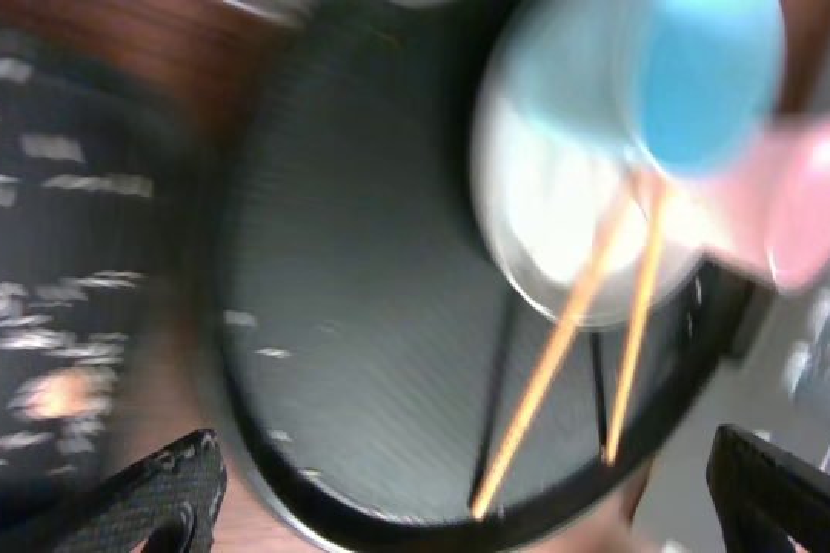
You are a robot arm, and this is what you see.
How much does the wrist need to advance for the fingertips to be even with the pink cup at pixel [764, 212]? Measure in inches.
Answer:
About 5.6 inches.
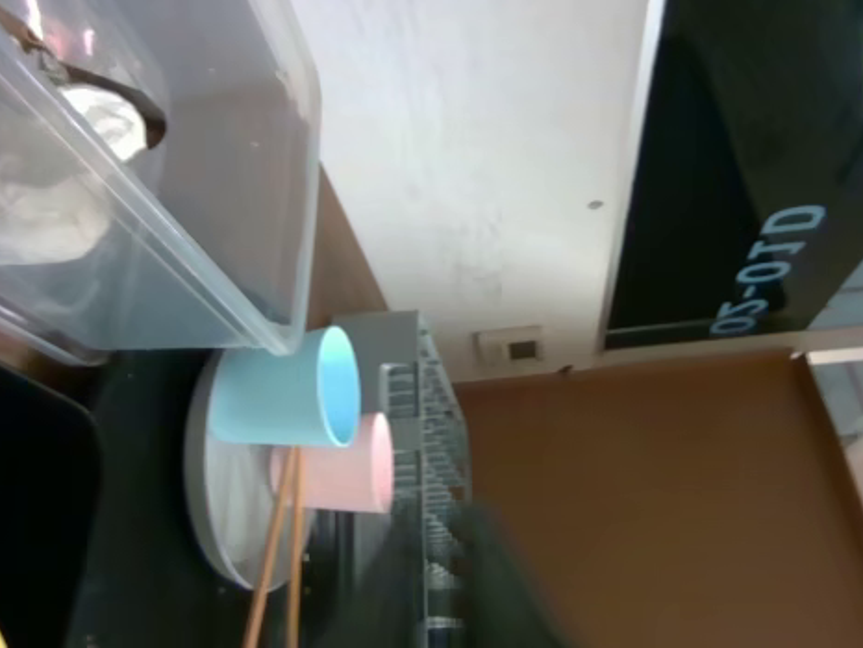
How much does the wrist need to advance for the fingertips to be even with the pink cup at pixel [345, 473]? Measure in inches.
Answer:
About 10.7 inches.
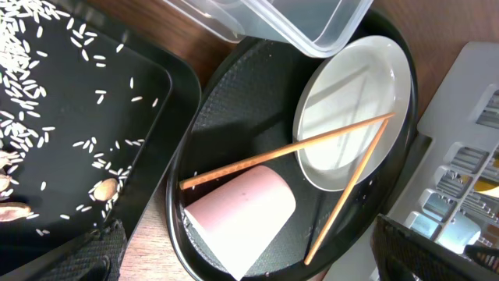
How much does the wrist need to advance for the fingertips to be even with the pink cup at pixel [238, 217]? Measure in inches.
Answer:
About 3.4 inches.
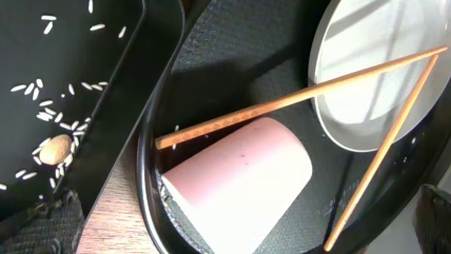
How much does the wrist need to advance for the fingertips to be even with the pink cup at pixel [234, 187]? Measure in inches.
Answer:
About 3.3 inches.
